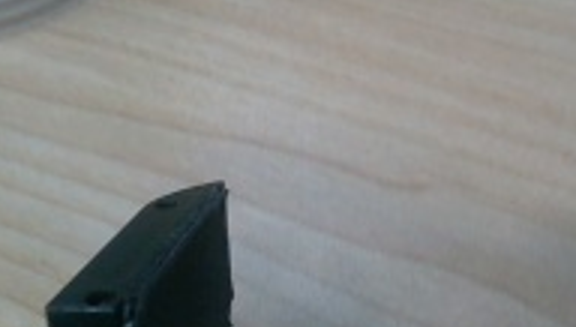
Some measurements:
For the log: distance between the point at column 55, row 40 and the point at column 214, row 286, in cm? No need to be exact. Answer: About 10 centimeters.
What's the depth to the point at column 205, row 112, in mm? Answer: That's 154 millimeters.
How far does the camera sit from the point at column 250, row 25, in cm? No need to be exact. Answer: About 17 centimeters.
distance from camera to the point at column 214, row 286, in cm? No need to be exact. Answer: Roughly 9 centimeters from the viewpoint.
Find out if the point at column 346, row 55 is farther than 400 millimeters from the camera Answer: No
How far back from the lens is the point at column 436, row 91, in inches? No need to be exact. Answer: Approximately 6 inches.
